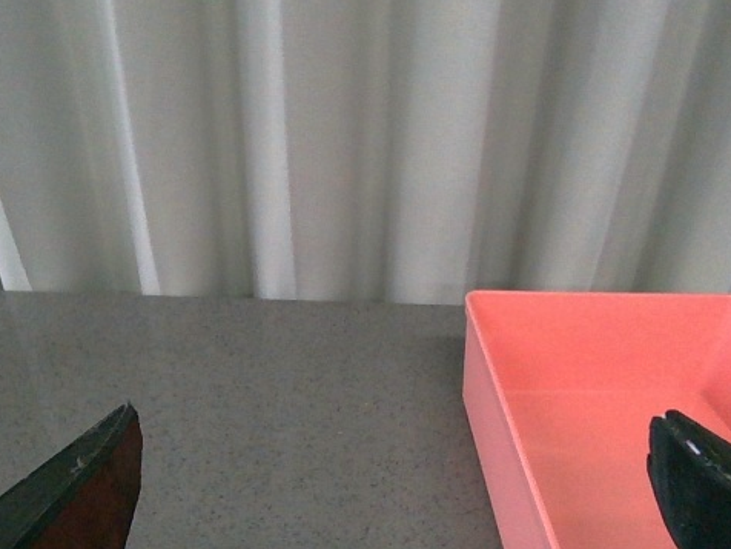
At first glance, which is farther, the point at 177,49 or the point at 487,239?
the point at 487,239

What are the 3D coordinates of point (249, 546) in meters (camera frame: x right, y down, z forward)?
(-0.080, 0.186, 0.410)

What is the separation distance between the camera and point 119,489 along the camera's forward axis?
0.293 ft

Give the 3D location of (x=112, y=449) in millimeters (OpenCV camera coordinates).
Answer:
(-37, 26, 86)

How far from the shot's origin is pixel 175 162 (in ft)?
2.079

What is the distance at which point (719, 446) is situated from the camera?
88mm

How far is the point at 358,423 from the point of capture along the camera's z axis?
1.710ft

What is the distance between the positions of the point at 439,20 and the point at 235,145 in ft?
0.801

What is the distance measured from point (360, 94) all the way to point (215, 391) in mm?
323

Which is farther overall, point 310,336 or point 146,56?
point 310,336

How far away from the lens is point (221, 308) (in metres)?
0.681

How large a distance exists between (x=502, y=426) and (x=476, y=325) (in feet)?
0.347

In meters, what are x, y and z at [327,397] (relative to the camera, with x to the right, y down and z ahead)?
(-0.034, 0.111, 0.549)

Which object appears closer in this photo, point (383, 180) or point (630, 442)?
point (630, 442)

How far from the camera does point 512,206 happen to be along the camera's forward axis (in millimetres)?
705

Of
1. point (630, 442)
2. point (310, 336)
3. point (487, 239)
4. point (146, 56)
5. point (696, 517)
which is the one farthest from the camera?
point (487, 239)

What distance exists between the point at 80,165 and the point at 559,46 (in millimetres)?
519

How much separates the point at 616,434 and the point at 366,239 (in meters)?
0.332

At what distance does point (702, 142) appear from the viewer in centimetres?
64.7

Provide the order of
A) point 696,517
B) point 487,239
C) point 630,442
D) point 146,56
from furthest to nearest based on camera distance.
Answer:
point 487,239
point 146,56
point 630,442
point 696,517

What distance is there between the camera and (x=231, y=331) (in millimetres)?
640

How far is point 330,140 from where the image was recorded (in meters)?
0.625

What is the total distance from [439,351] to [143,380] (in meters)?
0.289
